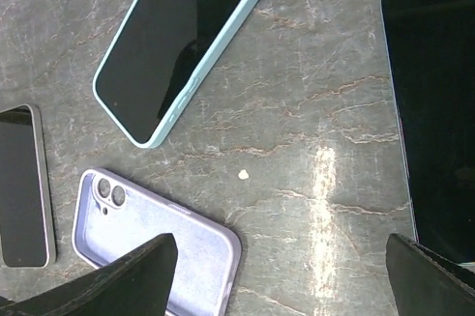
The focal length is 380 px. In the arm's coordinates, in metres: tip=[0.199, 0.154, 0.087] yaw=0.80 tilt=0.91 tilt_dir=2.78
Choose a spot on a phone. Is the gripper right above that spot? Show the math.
Phone: pixel (193, 2)
Going straight down, the gripper lands at: (342, 218)
Gap right in the picture ≈ -0.091 m
Gap up in the picture ≈ 0.134 m
Picture right, in the arm's axes = (cos(yaw), sin(yaw)) = (cos(0.80), sin(0.80)) = (0.697, 0.717)
Picture up, in the arm's axes = (-sin(yaw), cos(yaw)) = (-0.717, 0.697)
Move = gap right × picture right + gap up × picture up = -0.091 × (0.697, 0.717) + 0.134 × (-0.717, 0.697) = (-0.160, 0.028) m
New position = tip + move = (0.199, 0.154) + (-0.160, 0.028) = (0.039, 0.182) m
Length of the move = √((-0.160)² + 0.028²) = 0.162 m
Lined up (within 0.02 m)? 0.162 ≥ 0.02, so no
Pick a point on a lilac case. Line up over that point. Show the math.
Lilac case: pixel (107, 229)
Going straight down, the gripper lands at: (342, 218)
Gap right in the picture ≈ -0.195 m
Gap up in the picture ≈ -0.018 m
Picture right, in the arm's axes = (cos(yaw), sin(yaw)) = (cos(0.80), sin(0.80)) = (0.697, 0.717)
Picture up, in the arm's axes = (-sin(yaw), cos(yaw)) = (-0.717, 0.697)
Move = gap right × picture right + gap up × picture up = -0.195 × (0.697, 0.717) + (-0.018) × (-0.717, 0.697) = (-0.123, -0.152) m
New position = tip + move = (0.199, 0.154) + (-0.123, -0.152) = (0.076, 0.002) m
Length of the move = √((-0.123)² + (-0.152)²) = 0.196 m
Lined up already (within 0.02 m)? 0.196 ≥ 0.02, so no
